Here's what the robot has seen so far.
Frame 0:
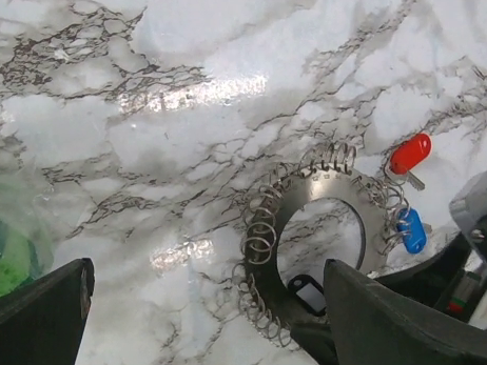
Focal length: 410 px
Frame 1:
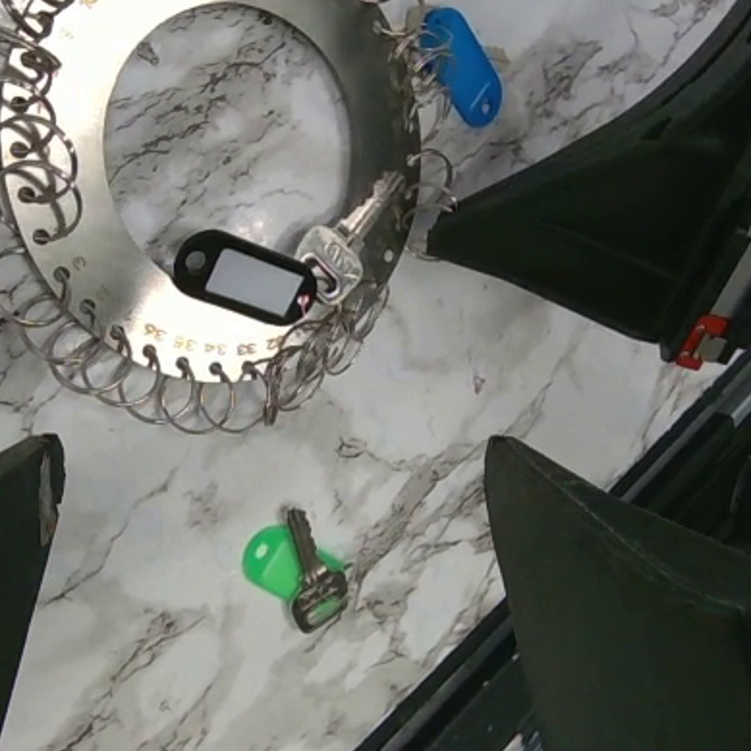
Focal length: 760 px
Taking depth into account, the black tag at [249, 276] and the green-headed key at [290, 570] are 11.0 cm apart.
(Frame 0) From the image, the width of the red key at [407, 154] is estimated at 2.3 cm.
